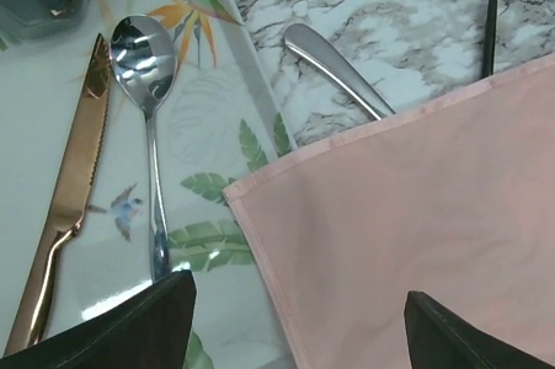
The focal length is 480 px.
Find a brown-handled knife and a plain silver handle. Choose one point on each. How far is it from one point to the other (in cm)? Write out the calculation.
Brown-handled knife: at (70, 186), depth ~ 27.8 cm
Plain silver handle: at (332, 68), depth ~ 30.3 cm
Difference across the image ~ 17.1 cm
Depth difference = 30.3 - 27.8 = 2.5 cm
Total distance = sqrt(difference across the image**2 + depth difference**2) = sqrt(17.1**2 + 2.5**2) = 17.3 cm
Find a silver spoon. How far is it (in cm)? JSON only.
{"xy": [147, 76], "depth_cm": 26.8}
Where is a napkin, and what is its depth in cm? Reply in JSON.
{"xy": [507, 186], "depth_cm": 31.7}
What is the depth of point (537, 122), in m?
0.317
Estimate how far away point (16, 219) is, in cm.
27.7
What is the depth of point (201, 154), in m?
0.292
